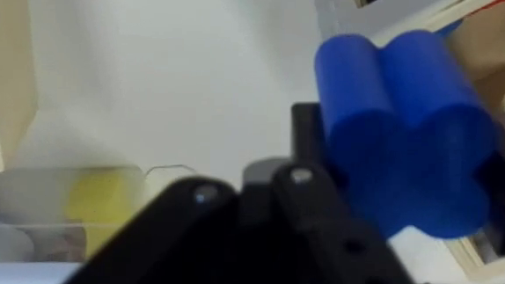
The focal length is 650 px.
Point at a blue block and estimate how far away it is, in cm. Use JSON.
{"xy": [405, 117], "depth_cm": 14.1}
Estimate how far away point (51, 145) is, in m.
0.426
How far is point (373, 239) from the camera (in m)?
0.098
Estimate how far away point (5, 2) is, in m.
0.340
